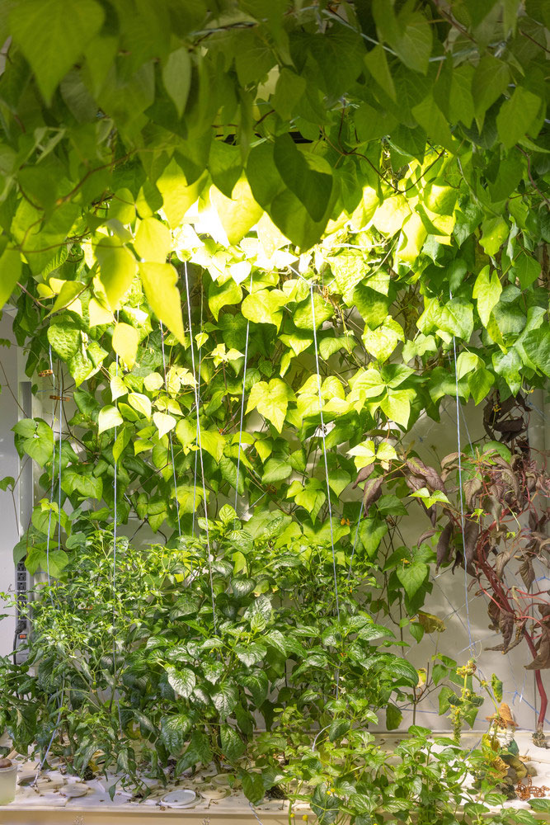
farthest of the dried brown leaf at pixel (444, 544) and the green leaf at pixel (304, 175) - the dried brown leaf
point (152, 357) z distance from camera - 2.3 meters
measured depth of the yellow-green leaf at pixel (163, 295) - 1.1 meters
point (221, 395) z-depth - 2.4 meters
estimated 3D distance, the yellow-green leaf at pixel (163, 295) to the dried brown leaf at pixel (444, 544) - 1.2 meters
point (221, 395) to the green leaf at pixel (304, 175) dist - 1.3 meters
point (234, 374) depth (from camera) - 2.4 meters
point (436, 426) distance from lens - 2.4 meters
